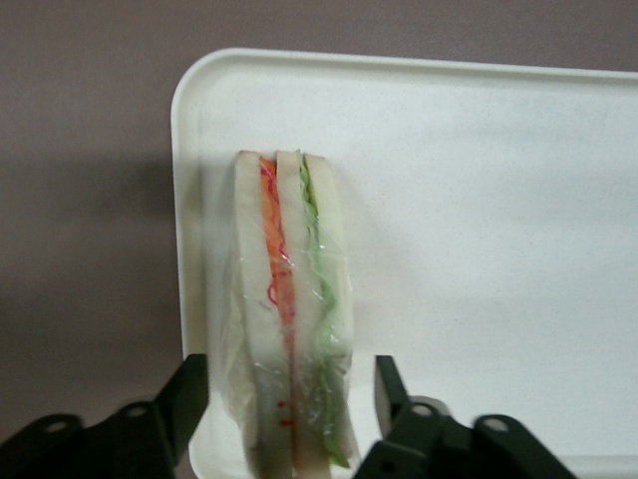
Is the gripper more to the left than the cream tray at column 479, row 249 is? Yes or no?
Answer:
yes
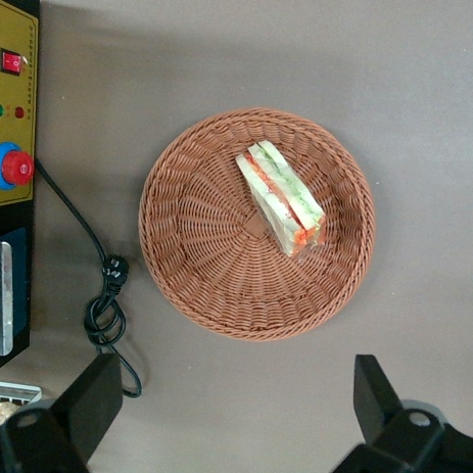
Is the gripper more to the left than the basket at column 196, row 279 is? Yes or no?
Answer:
no
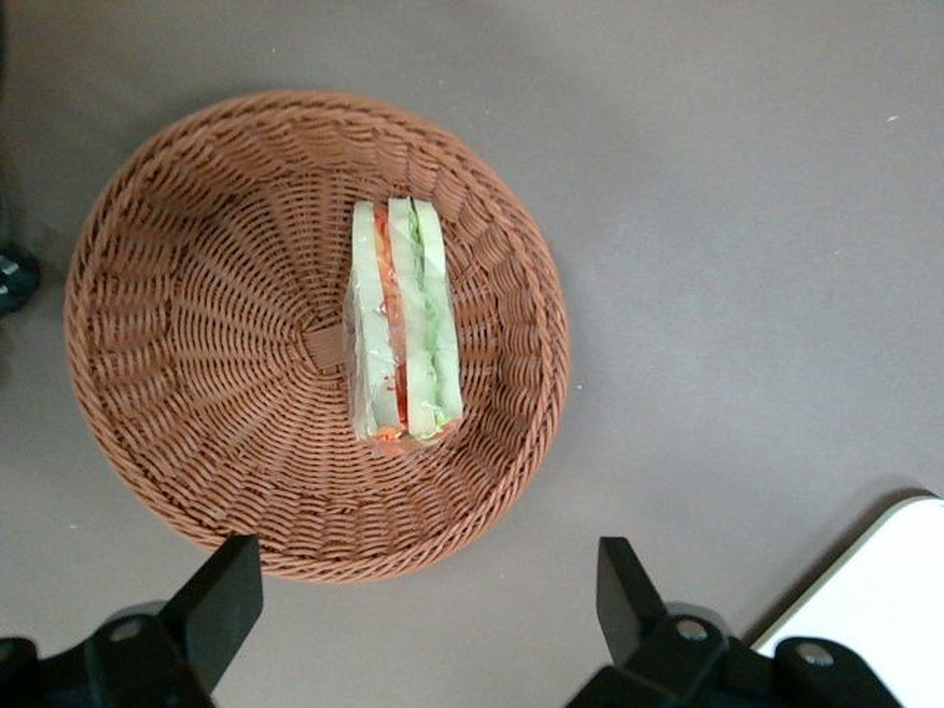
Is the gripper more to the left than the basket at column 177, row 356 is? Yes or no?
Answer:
no
